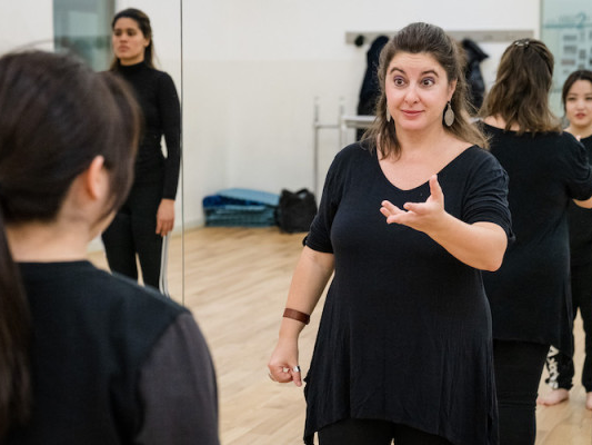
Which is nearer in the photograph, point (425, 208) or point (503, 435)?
point (425, 208)

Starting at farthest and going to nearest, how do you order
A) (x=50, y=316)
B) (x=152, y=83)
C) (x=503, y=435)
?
(x=152, y=83) > (x=503, y=435) > (x=50, y=316)

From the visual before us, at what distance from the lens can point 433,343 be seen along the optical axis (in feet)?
6.32

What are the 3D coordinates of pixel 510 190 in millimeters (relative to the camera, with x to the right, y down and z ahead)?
(585, -86, 2680)

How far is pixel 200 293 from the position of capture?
3472 millimetres

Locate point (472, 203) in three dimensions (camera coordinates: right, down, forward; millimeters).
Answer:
(343, -38, 1908)

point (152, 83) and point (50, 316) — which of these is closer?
point (50, 316)

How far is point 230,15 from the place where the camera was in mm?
3210

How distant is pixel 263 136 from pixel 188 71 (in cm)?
34

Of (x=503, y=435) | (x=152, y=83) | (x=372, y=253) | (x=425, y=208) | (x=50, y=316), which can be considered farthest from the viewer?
(x=152, y=83)

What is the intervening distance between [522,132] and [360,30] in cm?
59

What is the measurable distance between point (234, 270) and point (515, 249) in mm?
1061

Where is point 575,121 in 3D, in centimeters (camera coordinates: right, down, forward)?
(84, -30, 293)

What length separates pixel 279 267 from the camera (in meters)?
3.21

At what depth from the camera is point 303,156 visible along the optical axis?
10.1ft

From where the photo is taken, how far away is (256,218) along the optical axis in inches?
126

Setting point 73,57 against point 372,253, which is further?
point 372,253

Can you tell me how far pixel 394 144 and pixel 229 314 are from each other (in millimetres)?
1466

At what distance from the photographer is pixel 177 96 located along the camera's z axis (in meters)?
3.24

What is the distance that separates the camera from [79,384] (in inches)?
40.4

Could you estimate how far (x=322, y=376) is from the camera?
204 centimetres

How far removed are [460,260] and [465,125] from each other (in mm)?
349

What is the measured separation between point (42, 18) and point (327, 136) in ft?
3.34
